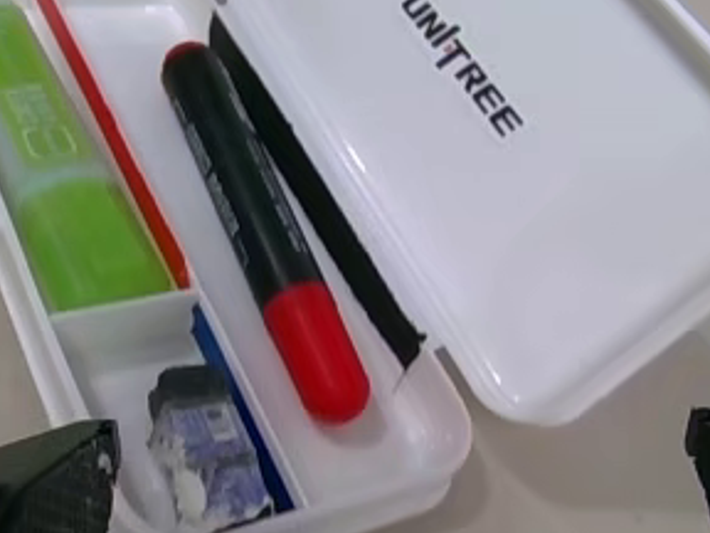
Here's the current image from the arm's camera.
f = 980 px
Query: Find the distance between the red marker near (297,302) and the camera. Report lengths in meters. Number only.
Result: 0.243
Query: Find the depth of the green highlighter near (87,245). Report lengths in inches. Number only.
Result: 9.1
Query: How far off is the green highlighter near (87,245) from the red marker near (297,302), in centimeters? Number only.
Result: 5.2
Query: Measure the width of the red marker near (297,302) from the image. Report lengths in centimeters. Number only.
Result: 1.8
